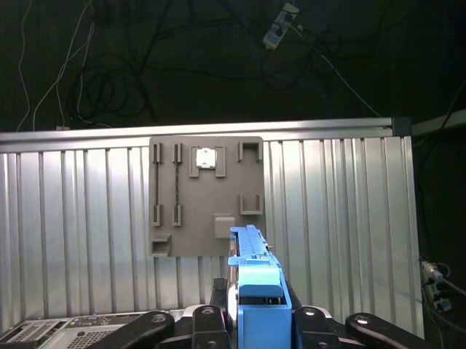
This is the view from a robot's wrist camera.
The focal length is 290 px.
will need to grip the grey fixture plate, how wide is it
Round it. 20 centimeters
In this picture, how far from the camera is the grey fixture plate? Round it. 52 centimeters
